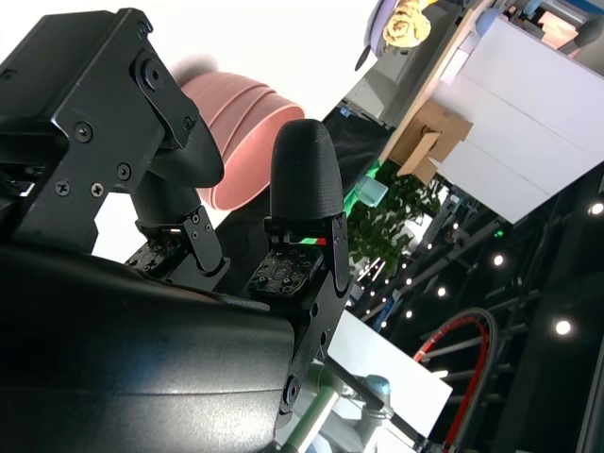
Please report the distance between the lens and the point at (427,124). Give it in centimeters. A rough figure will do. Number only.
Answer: 226
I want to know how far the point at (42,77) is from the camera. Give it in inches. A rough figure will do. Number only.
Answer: 3
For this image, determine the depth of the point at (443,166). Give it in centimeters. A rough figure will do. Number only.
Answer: 262
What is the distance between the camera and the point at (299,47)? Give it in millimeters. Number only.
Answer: 498
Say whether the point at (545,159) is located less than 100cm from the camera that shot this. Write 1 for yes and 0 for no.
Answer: 0
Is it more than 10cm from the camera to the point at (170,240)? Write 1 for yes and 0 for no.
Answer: 1
